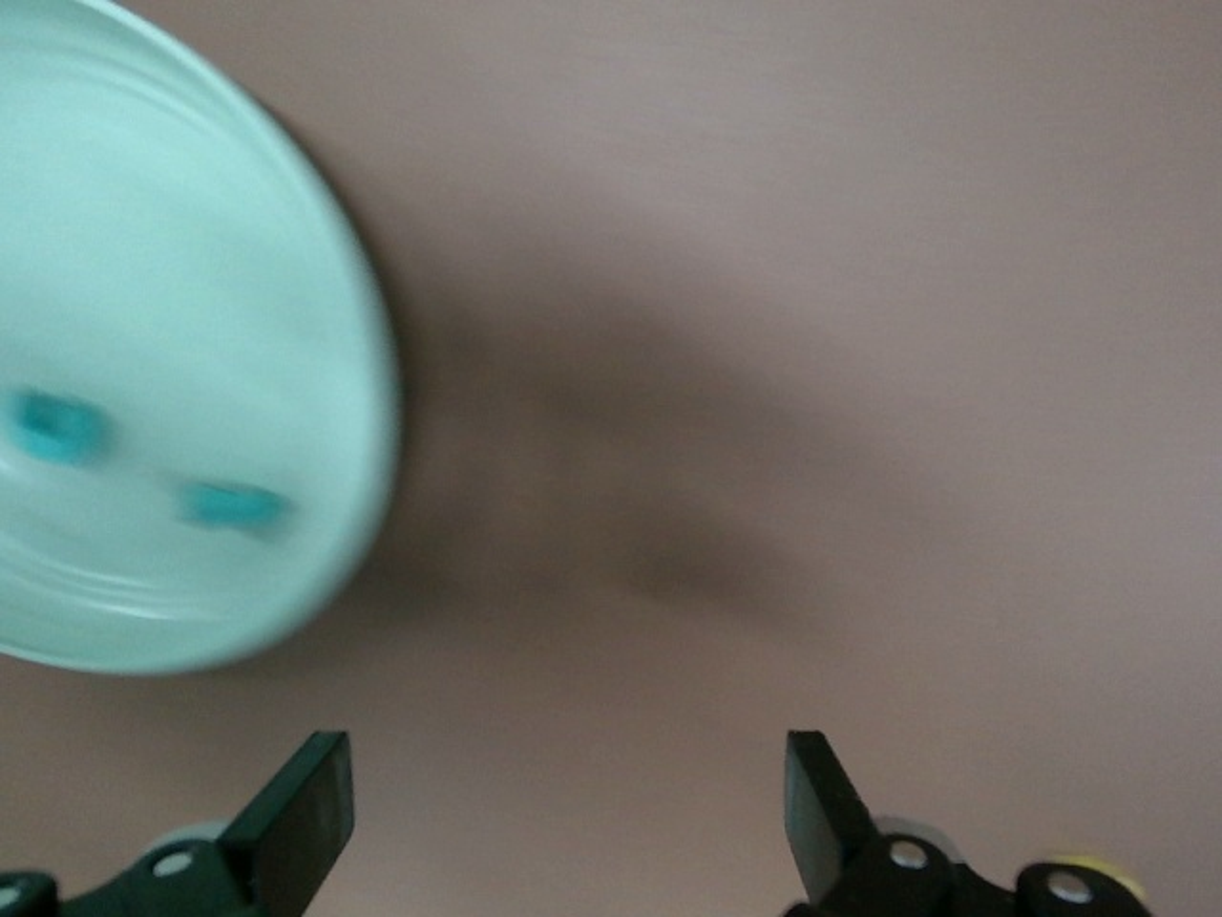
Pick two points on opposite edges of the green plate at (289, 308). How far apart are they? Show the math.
Actual span ≈ 18.0 cm
Opposite edges: (199, 58), (199, 667)
Apparent span = 667 − 58 = 609 px
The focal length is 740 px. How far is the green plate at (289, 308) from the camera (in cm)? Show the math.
Depth = focal length × actual span / apparent span = 740 × 18.0 / 609 = 21.9 cm
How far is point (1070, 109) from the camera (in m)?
0.20
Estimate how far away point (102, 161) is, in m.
0.21
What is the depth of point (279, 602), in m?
0.24
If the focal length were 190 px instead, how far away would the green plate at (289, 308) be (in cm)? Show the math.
Depth = focal length × actual span / apparent span = 190 × 18.0 / 609 = 5.6 cm
